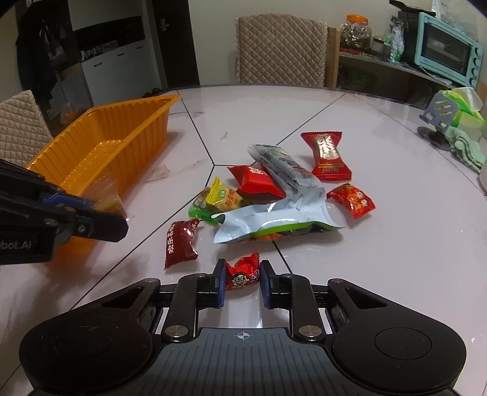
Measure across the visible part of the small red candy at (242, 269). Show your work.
Real span ≈ 1.7 cm
Opposite edges: (238, 259), (248, 285)
Apparent span = sqrt((248 - 238)^2 + (285 - 259)^2) = 28 px
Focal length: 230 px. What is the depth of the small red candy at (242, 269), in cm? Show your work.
Depth = focal length * real span / apparent span = 230 * 1.7 / 28 = 14.0 cm
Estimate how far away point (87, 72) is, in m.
1.474
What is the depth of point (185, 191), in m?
0.252
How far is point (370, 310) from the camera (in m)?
0.062
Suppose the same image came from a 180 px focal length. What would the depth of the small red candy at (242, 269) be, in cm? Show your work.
Depth = focal length * real span / apparent span = 180 * 1.7 / 28 = 10.9 cm
